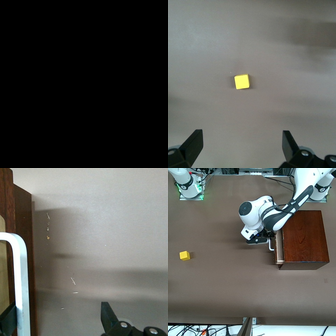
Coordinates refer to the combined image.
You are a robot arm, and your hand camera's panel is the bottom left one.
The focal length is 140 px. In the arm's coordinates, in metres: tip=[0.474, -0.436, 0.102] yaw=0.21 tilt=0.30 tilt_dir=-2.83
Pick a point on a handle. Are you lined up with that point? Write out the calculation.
Handle: pixel (21, 272)
Where the gripper would land: (81, 278)
Error right in the picture ≈ -0.025 m
Error up in the picture ≈ 0.048 m
Picture right, in the arm's axes = (cos(yaw), sin(yaw)) = (cos(0.21), sin(0.21)) = (0.978, 0.208)
Picture up, in the arm's axes = (-sin(yaw), cos(yaw)) = (-0.208, 0.978)
Move = error right × picture right + error up × picture up = -0.025 × (0.978, 0.208) + 0.048 × (-0.208, 0.978) = (-0.034, 0.042) m
Target = tip + move = (0.474, -0.436) + (-0.034, 0.042) = (0.440, -0.394) m
Length of the move = √((-0.034)² + 0.042²) = 0.054 m
Lined up (within 0.02 m)? 0.054 ≥ 0.02, so no
